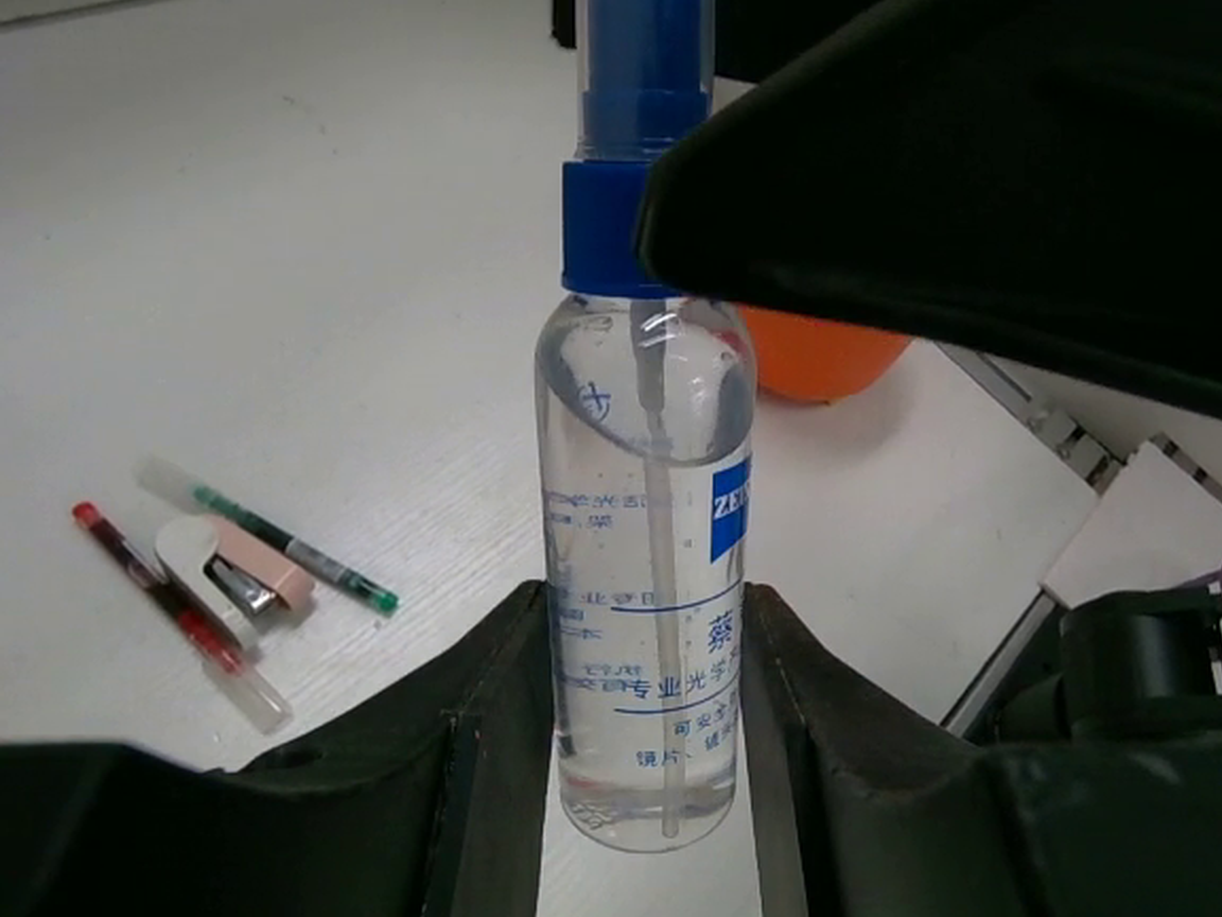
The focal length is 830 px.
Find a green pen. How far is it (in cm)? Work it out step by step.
Location: (166, 480)
Opposite edges: (142, 467), (396, 604)
Size in the image = √((396 − 142)² + (604 − 467)²) = 289 px
Real size ≈ 14.4 cm
Distance = focal length × real size / size in the image = 830 × 14.4 / 289 = 41.4 cm
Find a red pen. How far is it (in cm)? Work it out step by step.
Location: (238, 678)
Opposite edges: (80, 504), (280, 724)
Size in the image = √((280 − 80)² + (724 − 504)²) = 297 px
Real size ≈ 14.2 cm
Distance = focal length × real size / size in the image = 830 × 14.2 / 297 = 39.7 cm
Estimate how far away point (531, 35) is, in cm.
66.6
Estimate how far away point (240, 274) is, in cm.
47.7
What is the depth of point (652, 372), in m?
0.106
